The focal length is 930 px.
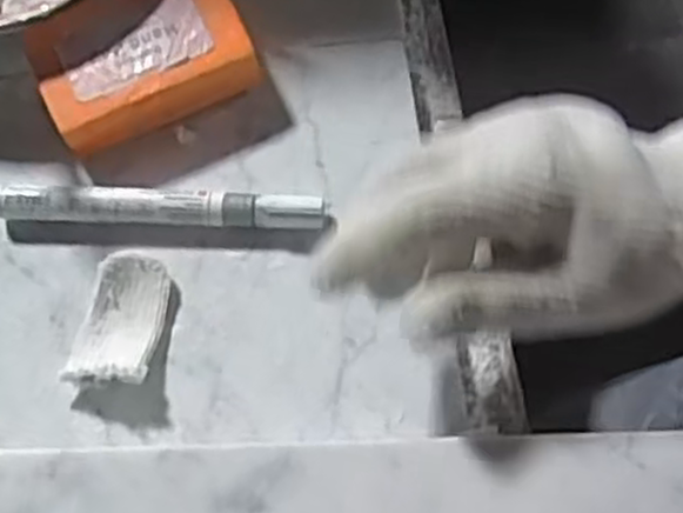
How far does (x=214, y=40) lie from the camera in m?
0.421

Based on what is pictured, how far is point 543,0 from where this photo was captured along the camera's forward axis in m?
1.461

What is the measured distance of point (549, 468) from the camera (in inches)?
13.03

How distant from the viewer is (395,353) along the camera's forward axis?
1.325 feet

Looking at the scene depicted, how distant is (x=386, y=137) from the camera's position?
0.434m

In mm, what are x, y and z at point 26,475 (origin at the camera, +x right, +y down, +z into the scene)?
(-112, 78, 341)

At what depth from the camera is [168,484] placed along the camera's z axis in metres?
0.337

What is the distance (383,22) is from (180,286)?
16.8cm

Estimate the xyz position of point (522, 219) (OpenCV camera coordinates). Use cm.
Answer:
(6.0, -1.2, 30.6)

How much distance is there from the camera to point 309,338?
411mm

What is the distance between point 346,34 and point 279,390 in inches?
7.02

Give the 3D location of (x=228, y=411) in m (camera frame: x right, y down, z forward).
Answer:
(-0.049, 0.067, 0.408)

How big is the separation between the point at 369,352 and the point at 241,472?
93mm

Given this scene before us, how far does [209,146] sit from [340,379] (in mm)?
124

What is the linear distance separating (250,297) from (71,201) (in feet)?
0.291

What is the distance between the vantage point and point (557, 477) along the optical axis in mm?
330

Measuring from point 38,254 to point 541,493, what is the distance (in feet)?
0.787

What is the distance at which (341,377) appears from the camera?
0.407 metres

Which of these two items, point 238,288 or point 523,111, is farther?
point 238,288

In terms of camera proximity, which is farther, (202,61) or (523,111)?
(202,61)
